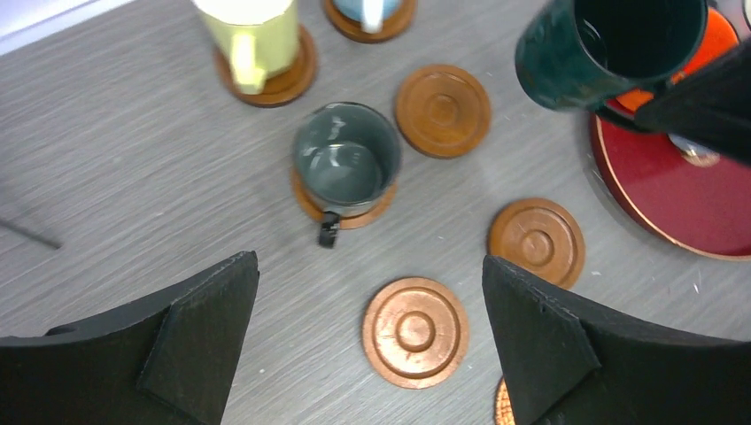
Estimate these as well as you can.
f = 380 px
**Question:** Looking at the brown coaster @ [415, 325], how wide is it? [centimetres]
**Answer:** I'd put it at 10.7 centimetres.

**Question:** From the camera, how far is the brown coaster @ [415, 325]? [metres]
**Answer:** Somewhere near 0.390 metres.

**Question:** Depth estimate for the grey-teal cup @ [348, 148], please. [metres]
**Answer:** 0.397 metres from the camera.

